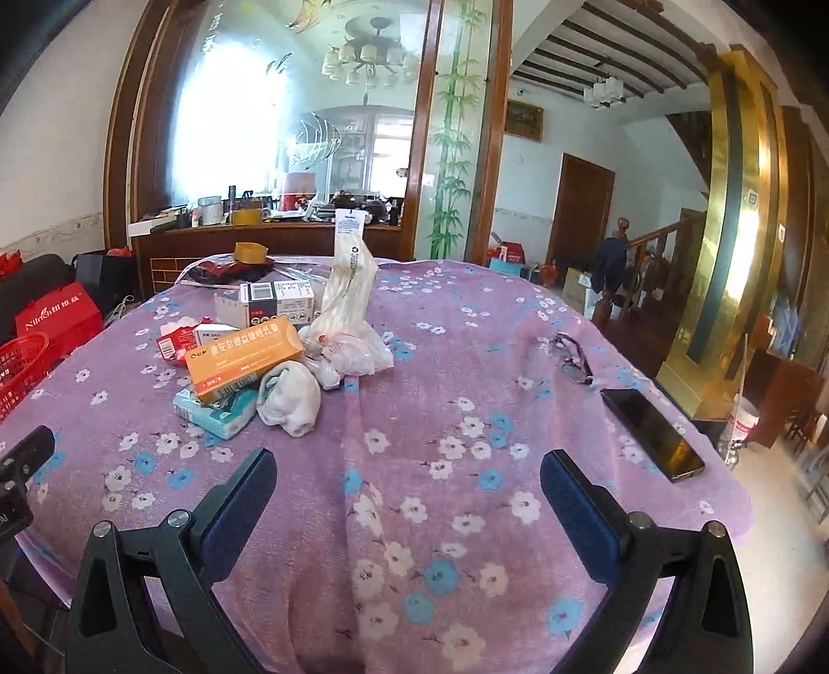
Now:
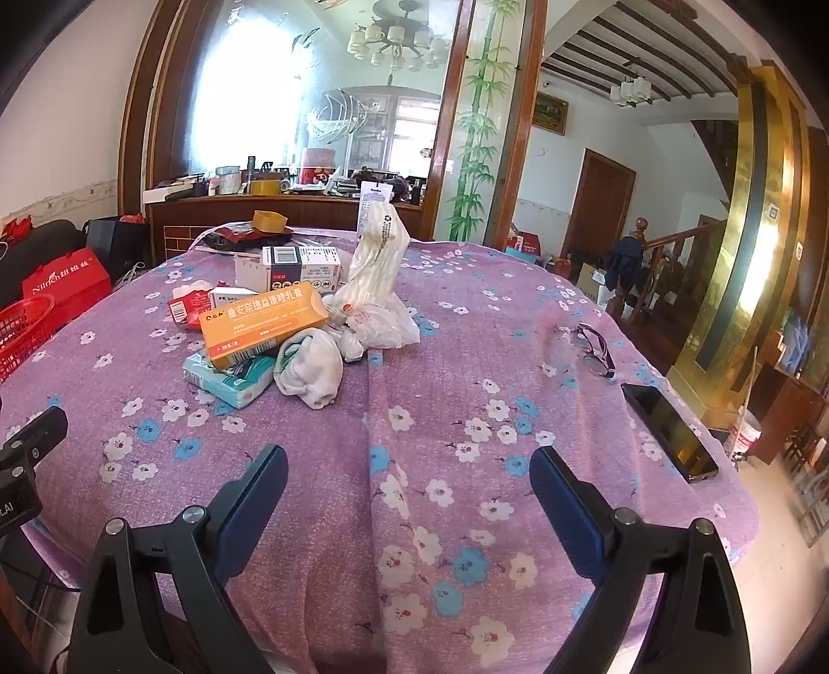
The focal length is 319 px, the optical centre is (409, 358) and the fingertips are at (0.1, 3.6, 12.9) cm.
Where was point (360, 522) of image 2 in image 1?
[337, 539]
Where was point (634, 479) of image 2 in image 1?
[611, 484]
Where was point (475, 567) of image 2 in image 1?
[446, 578]
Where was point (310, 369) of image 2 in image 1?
[288, 400]
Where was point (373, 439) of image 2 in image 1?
[347, 462]
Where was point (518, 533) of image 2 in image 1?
[489, 545]
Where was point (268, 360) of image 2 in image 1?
[251, 393]
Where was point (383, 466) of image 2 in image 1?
[357, 488]
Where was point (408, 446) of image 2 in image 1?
[383, 466]
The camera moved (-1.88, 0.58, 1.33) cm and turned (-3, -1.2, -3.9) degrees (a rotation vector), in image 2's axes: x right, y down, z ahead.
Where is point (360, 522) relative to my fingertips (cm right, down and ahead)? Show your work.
In image 1: (337, 539)
Lens distortion: too large to triangulate
Depth ≈ 15.4 cm
Right of the camera ≈ -2.6 cm
Down from the camera ≈ 8.8 cm
From the fingertips = (right, down, depth) − fingertips = (-2.6, 8.8, 15.4) − (0.1, 3.6, 12.9) = (-2.7, 5.2, 2.5) cm
Would closing now pinch that exact spot? no
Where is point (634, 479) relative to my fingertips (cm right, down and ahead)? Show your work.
In image 1: (611, 484)
Lens distortion: too large to triangulate
Depth ≈ 18.5 cm
Right of the camera ≈ 17.2 cm
Down from the camera ≈ 9.3 cm
From the fingertips = (right, down, depth) − fingertips = (17.2, 9.3, 18.5) − (0.1, 3.6, 12.9) = (17.1, 5.7, 5.6) cm
Would closing now pinch that exact spot? no
